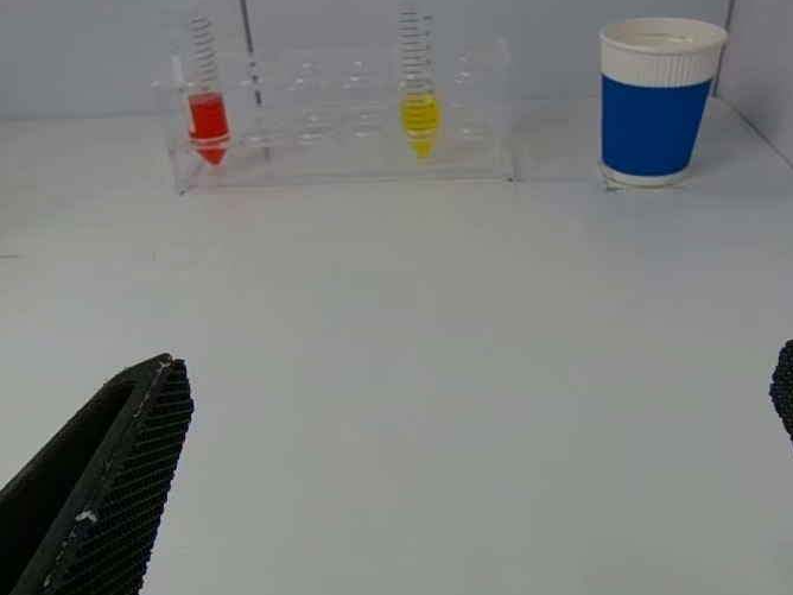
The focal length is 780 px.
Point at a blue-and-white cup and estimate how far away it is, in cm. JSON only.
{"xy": [661, 51], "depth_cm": 45.4}
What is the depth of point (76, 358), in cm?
38.4
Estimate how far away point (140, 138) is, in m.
0.634
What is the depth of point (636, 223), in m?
0.476
